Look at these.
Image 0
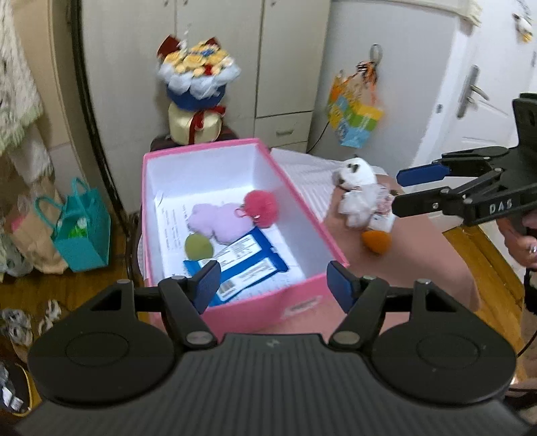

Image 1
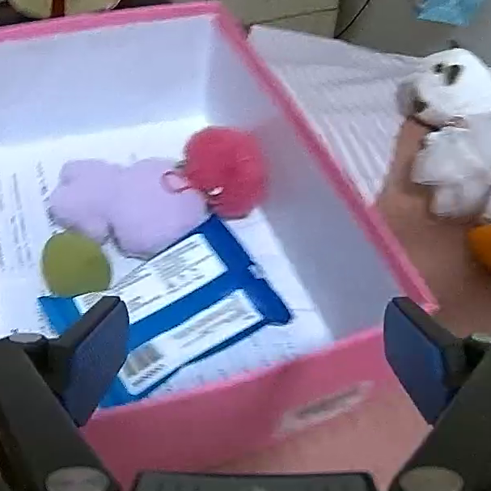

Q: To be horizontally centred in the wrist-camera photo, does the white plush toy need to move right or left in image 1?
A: left
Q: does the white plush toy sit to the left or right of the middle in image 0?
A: right
